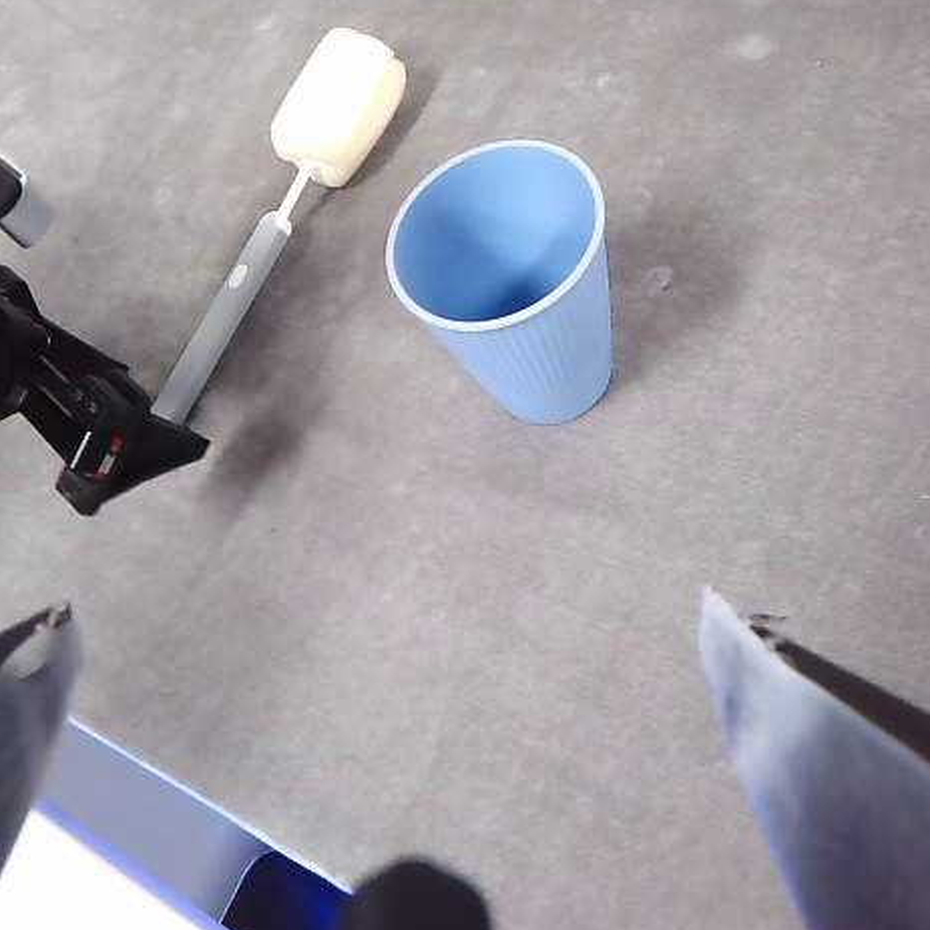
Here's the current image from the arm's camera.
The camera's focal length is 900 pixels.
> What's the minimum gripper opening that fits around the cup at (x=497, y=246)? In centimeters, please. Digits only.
7.7
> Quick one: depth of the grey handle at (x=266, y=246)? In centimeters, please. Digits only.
49.5
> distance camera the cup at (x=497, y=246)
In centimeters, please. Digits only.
38.7
